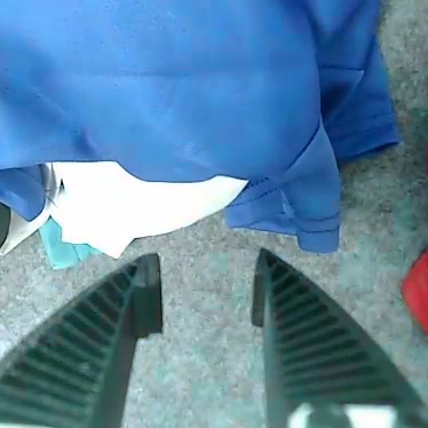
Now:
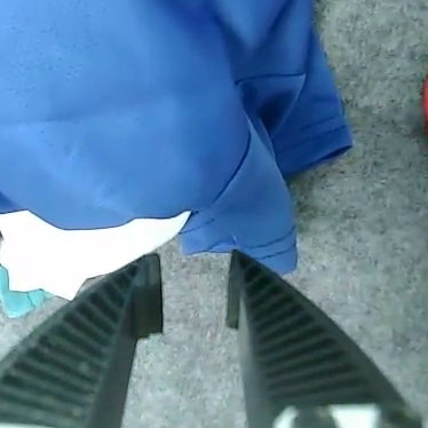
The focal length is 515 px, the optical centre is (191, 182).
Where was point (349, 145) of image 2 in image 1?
[395, 142]
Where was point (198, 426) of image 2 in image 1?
[218, 392]
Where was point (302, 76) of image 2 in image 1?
[361, 71]
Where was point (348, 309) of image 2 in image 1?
[373, 297]
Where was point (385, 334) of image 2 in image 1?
[405, 325]
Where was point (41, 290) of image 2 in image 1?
[87, 245]
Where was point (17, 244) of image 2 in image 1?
[77, 196]
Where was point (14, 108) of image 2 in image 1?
[124, 61]
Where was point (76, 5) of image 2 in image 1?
out of view
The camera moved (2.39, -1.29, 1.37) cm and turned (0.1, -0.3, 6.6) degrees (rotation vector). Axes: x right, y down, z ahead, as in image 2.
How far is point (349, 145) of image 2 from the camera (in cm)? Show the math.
Same point in image 1: (395, 142)
Lens distortion: small
Corrected for the turn = (395, 142) rotated by (-0.1, 0.3, -6.6) degrees = (392, 119)
Disparity in x = 392 - 349 = 43 px
Pixels from centre = 392 - 191 = 201 px
Depth = (focal length · move right - pixels from centre · move ahead) / disparity = (515 · 2.39 - 201 · 1.37) / 43 = (1230.85 - 275.37) / 43 = 955.48 / 43 = 22.2 cm
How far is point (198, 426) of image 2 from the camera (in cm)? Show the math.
Same point in image 1: (218, 392)
Lens distortion: small
Corrected for the turn = (218, 392) rotated by (-0.1, 0.3, -6.6) degrees = (245, 388)
Disparity in x = 245 - 198 = 47 px
Pixels from centre = 245 - 191 = 54 px
Depth = (focal length · move right - pixels from centre · move ahead) / disparity = (515 · 2.39 - 54 · 1.37) / 47 = (1230.85 - 73.98) / 47 = 1156.87 / 47 = 24.6 cm
